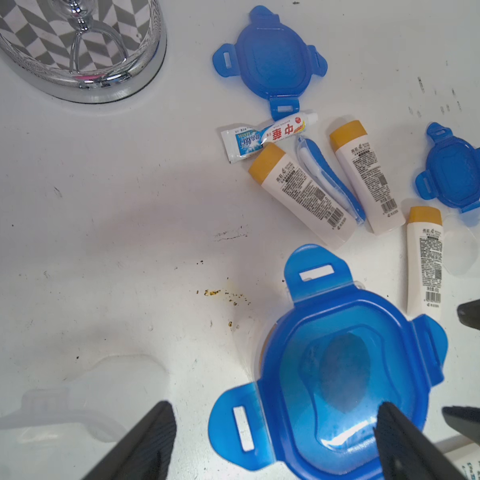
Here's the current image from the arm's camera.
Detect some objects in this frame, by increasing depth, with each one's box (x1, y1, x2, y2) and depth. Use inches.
- blue plastic lid: [208, 245, 448, 479], 5.2 in
- white bottle with yellow cap: [249, 144, 356, 248], 10.5 in
- toothpaste tube: [221, 111, 318, 164], 10.7 in
- toothpaste tube: [296, 134, 366, 225], 11.3 in
- white bottle with yellow cap: [330, 120, 405, 235], 11.5 in
- blue plastic lid: [212, 6, 328, 120], 11.5 in
- white bottle with yellow cap: [407, 206, 443, 321], 11.8 in

